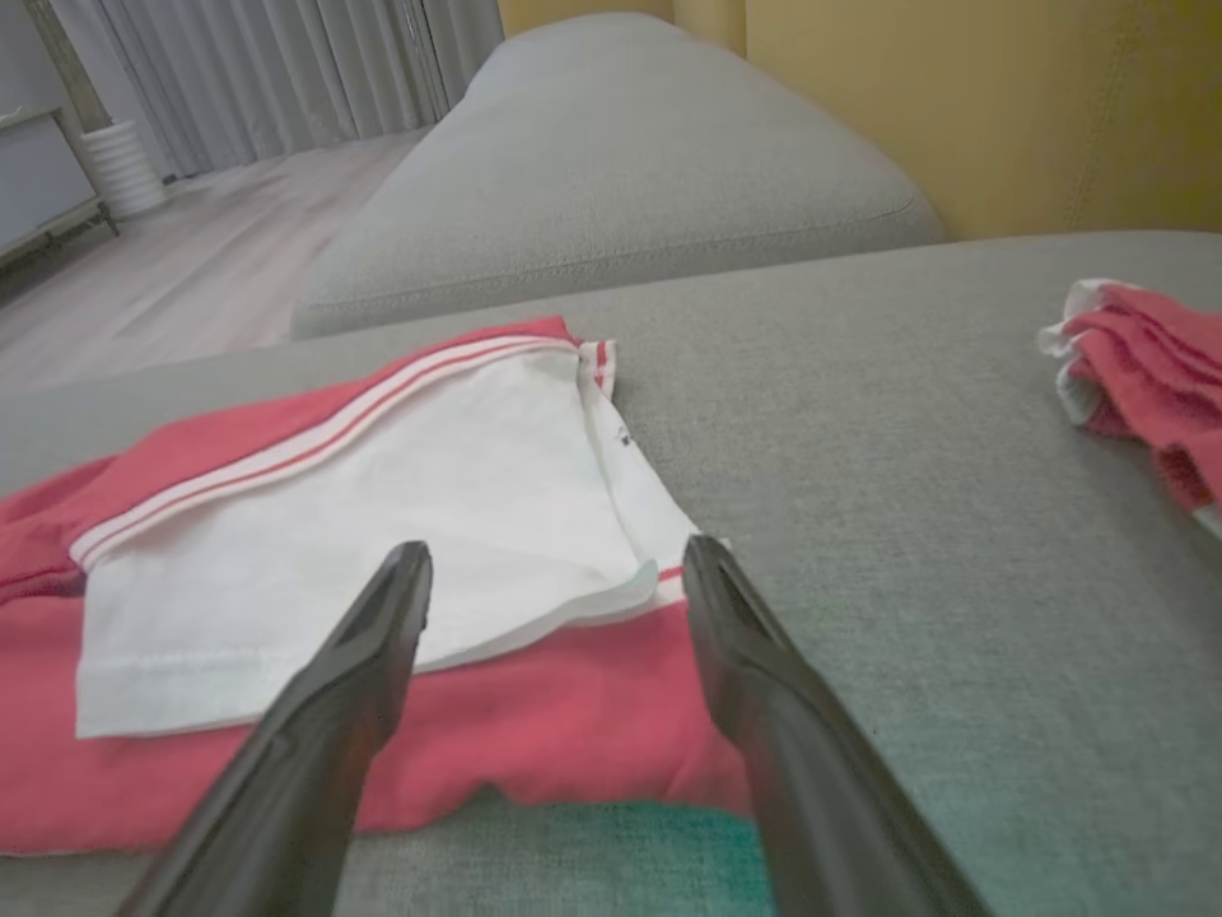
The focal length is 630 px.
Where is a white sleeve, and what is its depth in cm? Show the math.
Position in the image: (344, 522)
Edges: (85, 612), (642, 454)
Span in pixels = sqrt((642 - 85)^2 + (612 - 454)^2) = 579 px
Physical span ≈ 15.5 cm
Distance from the camera = focal length * physical span / span in pixels = 630 * 15.5 / 579 = 16.9 cm
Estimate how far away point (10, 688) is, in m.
0.162
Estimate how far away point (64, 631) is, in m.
0.172
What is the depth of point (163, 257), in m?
2.095
